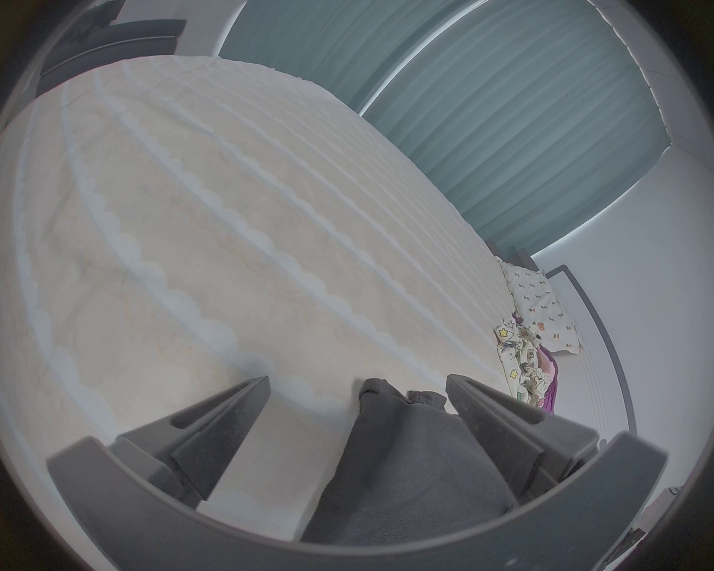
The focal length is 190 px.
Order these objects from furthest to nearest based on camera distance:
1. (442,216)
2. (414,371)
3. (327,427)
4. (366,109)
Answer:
(366,109) → (442,216) → (414,371) → (327,427)

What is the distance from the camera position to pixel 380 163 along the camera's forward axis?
0.480 meters

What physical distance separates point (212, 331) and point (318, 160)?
282 millimetres

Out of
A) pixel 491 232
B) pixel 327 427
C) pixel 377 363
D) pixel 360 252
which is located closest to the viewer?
pixel 327 427

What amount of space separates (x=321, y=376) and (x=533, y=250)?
2.047m

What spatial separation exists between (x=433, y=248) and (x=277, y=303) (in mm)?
343

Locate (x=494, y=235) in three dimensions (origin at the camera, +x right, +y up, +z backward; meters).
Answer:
(1.162, 0.428, -1.385)

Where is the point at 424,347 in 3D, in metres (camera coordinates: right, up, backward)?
(0.078, -0.070, -0.209)

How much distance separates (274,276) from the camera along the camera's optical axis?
13.6 centimetres

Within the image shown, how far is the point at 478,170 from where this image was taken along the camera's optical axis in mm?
1097

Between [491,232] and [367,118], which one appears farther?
[491,232]

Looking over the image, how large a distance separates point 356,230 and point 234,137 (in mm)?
195

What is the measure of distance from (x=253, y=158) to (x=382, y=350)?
24.7 cm

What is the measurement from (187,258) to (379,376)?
0.548 ft

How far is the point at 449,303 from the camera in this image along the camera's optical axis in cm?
30.2

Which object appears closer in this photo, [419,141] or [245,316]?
[245,316]

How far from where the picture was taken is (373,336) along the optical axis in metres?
0.169

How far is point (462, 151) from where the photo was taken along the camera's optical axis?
1.050 meters

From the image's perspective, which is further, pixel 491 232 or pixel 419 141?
pixel 491 232

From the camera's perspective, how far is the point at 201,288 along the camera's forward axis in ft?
0.325

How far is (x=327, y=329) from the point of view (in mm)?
144

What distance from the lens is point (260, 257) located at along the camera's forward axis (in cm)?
13.6

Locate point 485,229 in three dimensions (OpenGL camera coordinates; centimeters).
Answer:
(106.7, 46.5, -137.5)
